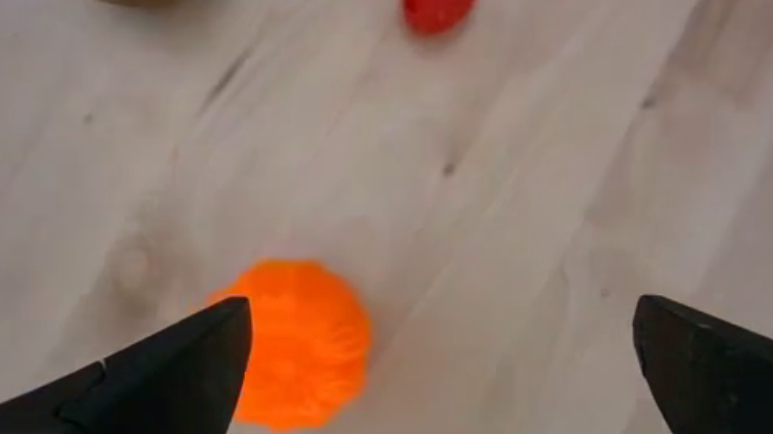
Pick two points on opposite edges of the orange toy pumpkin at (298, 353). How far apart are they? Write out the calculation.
True span ≈ 4.8 cm
Edge pixels: (279, 260), (314, 426)
Span in the image = sqrt((314 - 279)^2 + (426 - 260)^2) = 170 px
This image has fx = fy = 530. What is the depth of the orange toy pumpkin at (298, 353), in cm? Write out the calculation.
Distance from the camera = focal length * true span / span in the image = 530 * 4.8 / 170 = 15.0 cm
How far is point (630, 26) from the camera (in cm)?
19.3
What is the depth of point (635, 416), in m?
0.18
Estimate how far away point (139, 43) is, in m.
0.20
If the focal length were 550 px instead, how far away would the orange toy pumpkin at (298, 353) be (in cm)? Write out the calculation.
Distance from the camera = focal length * true span / span in the image = 550 * 4.8 / 170 = 15.5 cm
